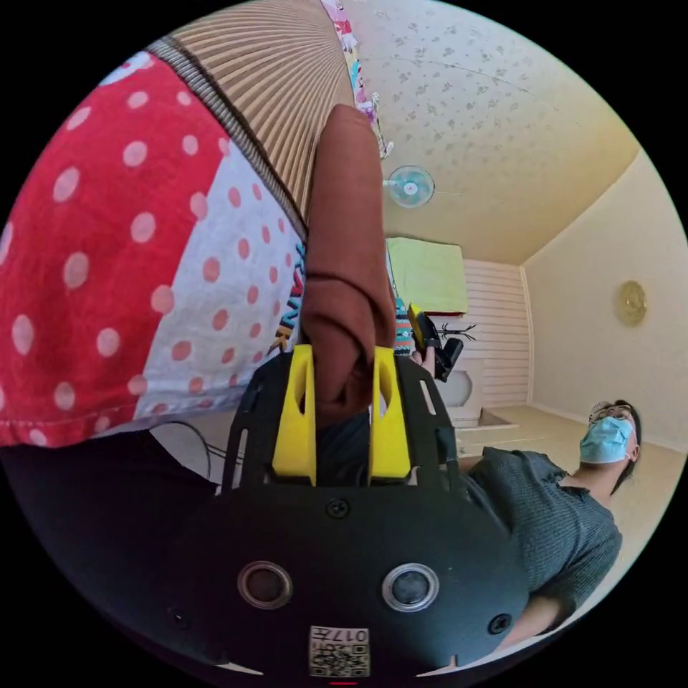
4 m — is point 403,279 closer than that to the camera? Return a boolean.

true

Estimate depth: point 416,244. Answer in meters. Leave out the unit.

2.50

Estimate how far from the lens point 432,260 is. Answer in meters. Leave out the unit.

2.53

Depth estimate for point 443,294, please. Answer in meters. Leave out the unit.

2.55

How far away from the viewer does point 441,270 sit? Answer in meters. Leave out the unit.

2.54

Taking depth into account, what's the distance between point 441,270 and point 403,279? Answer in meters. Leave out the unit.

0.61

